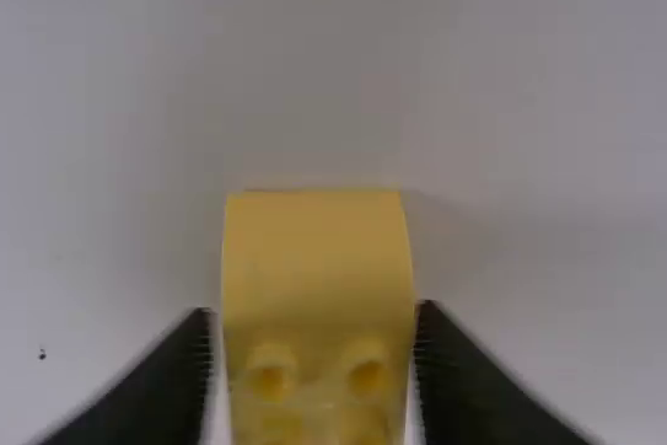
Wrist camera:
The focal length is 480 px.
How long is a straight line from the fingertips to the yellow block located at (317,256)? 25 mm
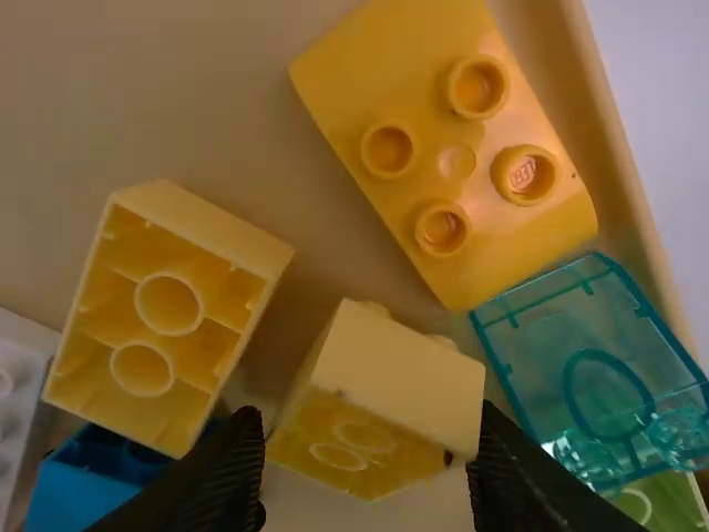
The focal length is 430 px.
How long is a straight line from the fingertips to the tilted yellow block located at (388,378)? 24 mm
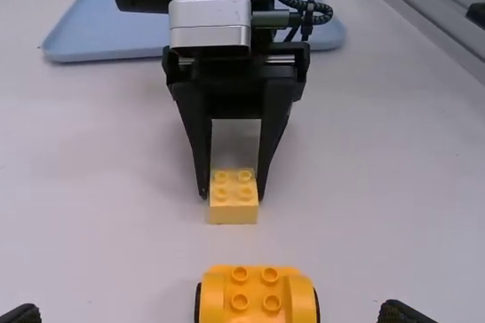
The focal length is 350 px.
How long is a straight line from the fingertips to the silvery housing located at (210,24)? 142 mm
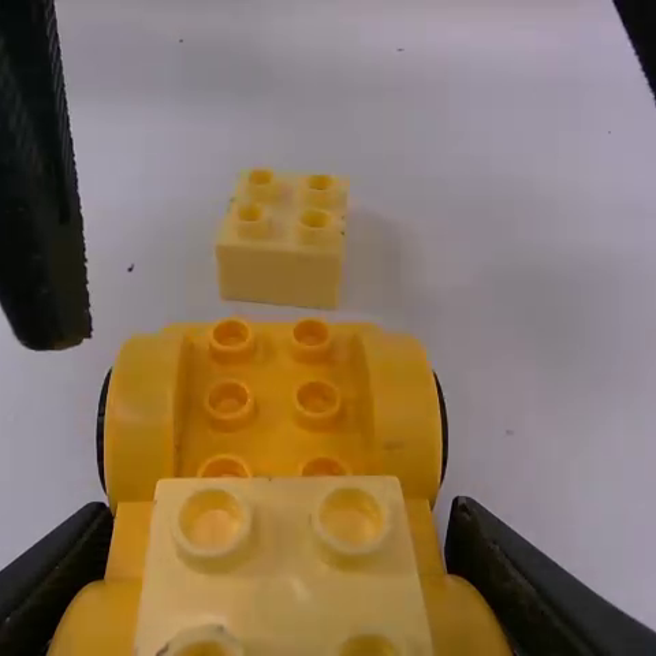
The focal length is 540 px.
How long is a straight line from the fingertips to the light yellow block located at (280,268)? 68 mm
